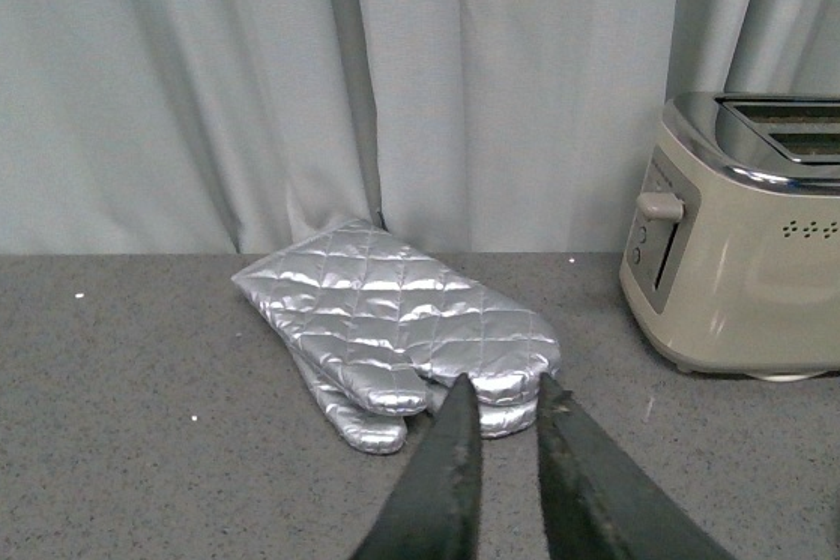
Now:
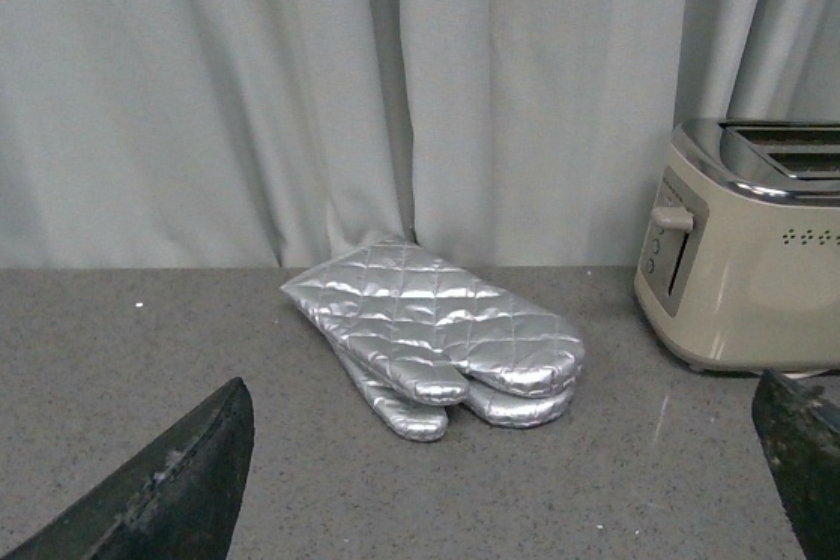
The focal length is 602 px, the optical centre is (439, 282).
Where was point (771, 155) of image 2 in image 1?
[772, 135]
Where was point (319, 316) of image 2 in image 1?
[270, 311]
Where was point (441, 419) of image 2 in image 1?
[398, 430]
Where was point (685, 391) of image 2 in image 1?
[671, 394]
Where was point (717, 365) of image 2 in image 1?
[706, 366]
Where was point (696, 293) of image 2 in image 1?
[685, 289]
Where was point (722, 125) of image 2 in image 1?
[718, 100]
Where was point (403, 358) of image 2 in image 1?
[358, 361]
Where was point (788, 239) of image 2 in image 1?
[789, 231]
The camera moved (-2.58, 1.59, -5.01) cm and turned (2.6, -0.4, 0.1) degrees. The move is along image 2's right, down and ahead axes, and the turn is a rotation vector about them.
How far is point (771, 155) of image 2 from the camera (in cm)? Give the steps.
Match in image 1: (772, 135)
Lens distortion: small
With the camera's turn undone = (772, 135) rotated by (-2.6, 0.4, -0.1) degrees = (774, 163)
Parallax in y = 163 - 155 = 8 px, too small to triangulate
Depth by eye ≈ 48.6 cm
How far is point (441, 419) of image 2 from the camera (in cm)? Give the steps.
Match in image 1: (398, 430)
Lens distortion: small
With the camera's turn undone = (398, 430) rotated by (-2.6, 0.4, -0.1) degrees = (402, 459)
Parallax in y = 459 - 419 = 40 px
Pixels from centre = 459 - 282 = 177 px
Depth = (focal length · move down - pixels from centre · move ahead) / parallax = (602 · 1.59 - 177 · (-5.01)) / 40 = (957.18 - (-886.77)) / 40 = 1843.95 / 40 = 46.1 cm
